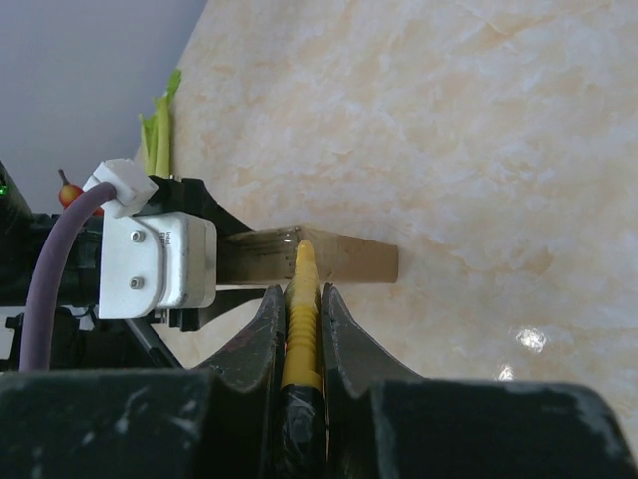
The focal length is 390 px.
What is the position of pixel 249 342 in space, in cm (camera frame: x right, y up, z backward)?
(-1.7, -2.4, -9.3)

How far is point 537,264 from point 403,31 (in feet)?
0.911

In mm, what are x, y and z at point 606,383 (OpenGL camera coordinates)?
(175, -86, -235)

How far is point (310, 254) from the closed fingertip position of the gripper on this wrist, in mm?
24

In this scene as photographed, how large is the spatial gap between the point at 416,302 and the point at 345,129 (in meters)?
0.202

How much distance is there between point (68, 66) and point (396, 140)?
58.5cm

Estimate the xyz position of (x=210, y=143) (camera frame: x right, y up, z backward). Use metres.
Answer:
(-0.158, 0.145, -0.569)

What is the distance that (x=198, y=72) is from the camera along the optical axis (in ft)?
2.119

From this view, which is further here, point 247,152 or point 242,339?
point 247,152

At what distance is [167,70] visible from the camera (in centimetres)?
73.7

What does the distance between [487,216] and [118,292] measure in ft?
0.856

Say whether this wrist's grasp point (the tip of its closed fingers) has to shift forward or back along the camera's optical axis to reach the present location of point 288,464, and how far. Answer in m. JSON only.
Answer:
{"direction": "back", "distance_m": 0.070}

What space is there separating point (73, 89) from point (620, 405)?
810 mm

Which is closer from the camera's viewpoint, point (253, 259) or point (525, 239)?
point (253, 259)

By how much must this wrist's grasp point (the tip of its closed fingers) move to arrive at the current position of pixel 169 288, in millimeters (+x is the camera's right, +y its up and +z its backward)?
(-59, 1, -14)

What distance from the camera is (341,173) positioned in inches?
15.92

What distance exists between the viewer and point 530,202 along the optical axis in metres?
0.287

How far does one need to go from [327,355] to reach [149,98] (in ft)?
2.567

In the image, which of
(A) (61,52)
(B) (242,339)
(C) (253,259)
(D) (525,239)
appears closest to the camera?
(B) (242,339)

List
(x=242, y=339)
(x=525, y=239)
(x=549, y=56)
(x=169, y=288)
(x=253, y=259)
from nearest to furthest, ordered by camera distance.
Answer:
1. (x=242, y=339)
2. (x=169, y=288)
3. (x=253, y=259)
4. (x=525, y=239)
5. (x=549, y=56)

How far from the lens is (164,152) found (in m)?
0.609

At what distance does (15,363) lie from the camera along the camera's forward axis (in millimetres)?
416

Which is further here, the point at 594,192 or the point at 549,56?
the point at 549,56

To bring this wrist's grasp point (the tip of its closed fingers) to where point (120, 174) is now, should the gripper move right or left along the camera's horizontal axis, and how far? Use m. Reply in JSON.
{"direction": "left", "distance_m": 0.076}

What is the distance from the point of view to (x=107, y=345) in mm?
519

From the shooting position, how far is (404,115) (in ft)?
1.231

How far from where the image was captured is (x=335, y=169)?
0.410 meters
